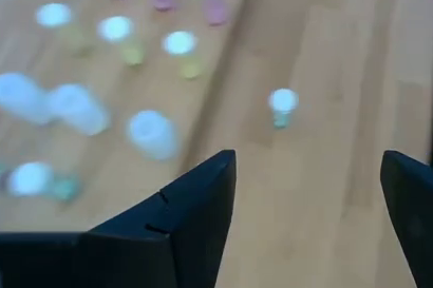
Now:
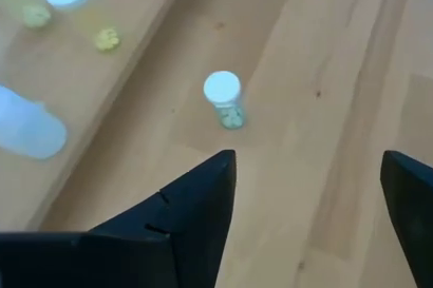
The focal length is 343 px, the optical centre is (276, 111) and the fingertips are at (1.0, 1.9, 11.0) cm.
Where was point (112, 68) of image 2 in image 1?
[198, 92]
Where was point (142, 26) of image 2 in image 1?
[213, 60]
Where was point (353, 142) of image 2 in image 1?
[364, 135]
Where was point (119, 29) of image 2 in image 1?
[197, 62]
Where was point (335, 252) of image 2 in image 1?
[363, 206]
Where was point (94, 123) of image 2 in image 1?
[190, 133]
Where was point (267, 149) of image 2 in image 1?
[306, 141]
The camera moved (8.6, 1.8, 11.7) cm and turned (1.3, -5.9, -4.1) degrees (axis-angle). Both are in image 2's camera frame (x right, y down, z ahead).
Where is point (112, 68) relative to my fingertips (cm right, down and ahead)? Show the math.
Same point in image 1: (198, 92)
Lens distortion: small
With the camera's turn undone = (198, 92) rotated by (-1.3, 5.9, 4.1) degrees = (236, 96)
Shift in x = 236 - 112 = 124 px
Pixels from centre = 236 - 276 = -40 px
Depth = (focal length * move right - pixels from centre * move ahead) / shift = (343 * 8.6 - (-40) * 11.7) / 124 = (2949.8 - (-468)) / 124 = 3417.8 / 124 = 27.6 cm
Right of the camera = (x - centre x) * depth / focal length = (112 - 276) * 27.6 / 343 = -13.2 cm
Down from the camera = (y - centre y) * depth / focal length = (68 - 111) * 27.6 / 343 = -3.5 cm
Offset = (right, down, depth) - fingertips = (-13.2, -3.5, 27.6) - (1.0, 1.9, 11.0) = (-14.2, -5.4, 16.6) cm
Between the fingers? no
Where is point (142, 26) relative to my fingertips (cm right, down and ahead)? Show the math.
Same point in image 1: (213, 60)
Lens distortion: small
With the camera's turn undone = (213, 60) rotated by (-1.3, 5.9, 4.1) degrees = (253, 65)
Shift in x = 253 - 142 = 111 px
Pixels from centre = 253 - 276 = -23 px
Depth = (focal length * move right - pixels from centre * move ahead) / shift = (343 * 8.6 - (-23) * 11.7) / 111 = (2949.8 - (-269.1)) / 111 = 3218.9 / 111 = 29.0 cm
Right of the camera ≈ -11.5 cm
Down from the camera ≈ -7.2 cm
Offset = (right, down, depth) - fingertips = (-11.5, -7.2, 29.0) - (1.0, 1.9, 11.0) = (-12.5, -9.1, 18.0) cm
Between the fingers? no
